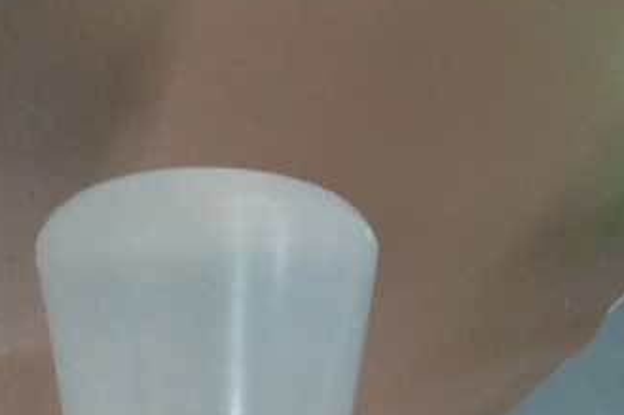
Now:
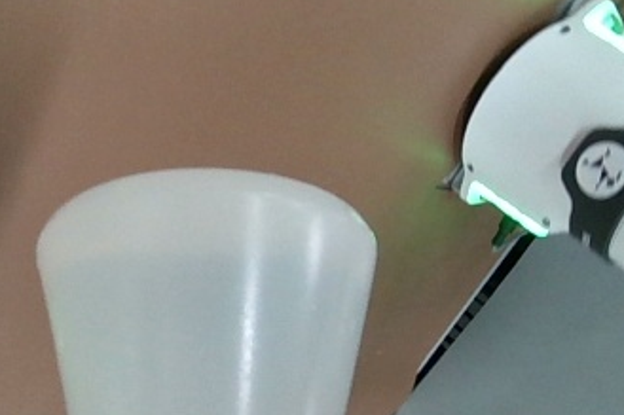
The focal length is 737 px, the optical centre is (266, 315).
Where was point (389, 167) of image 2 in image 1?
[621, 126]
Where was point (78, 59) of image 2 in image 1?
[285, 55]
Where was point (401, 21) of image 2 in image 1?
out of view
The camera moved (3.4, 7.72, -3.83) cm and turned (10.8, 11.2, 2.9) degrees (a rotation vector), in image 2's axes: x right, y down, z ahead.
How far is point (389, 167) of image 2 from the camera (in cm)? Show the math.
In image 1: (621, 126)
Lens distortion: small
Without the rotation = (621, 126) rotated by (-10.8, -11.2, -2.9) degrees = (444, 264)
Disparity in y = 264 - 167 = 97 px
Pixels from centre = 264 - 315 = -51 px
Depth = (focal length × move down - pixels from centre × move ahead) / disparity = (737 × 7.72 - (-51) × (-3.83)) / 97 = (5689.64 - 195.33) / 97 = 5494.31 / 97 = 56.6 cm
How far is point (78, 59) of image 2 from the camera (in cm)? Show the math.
In image 1: (285, 55)
Lens distortion: small
Without the rotation = (285, 55) rotated by (-10.8, -11.2, -2.9) degrees = (132, 204)
Disparity in y = 204 - 59 = 145 px
Pixels from centre = 204 - 315 = -111 px
Depth = (focal length × move down - pixels from centre × move ahead) / disparity = (737 × 7.72 - (-111) × (-3.83)) / 145 = (5689.64 - 425.13) / 145 = 5264.51 / 145 = 36.3 cm
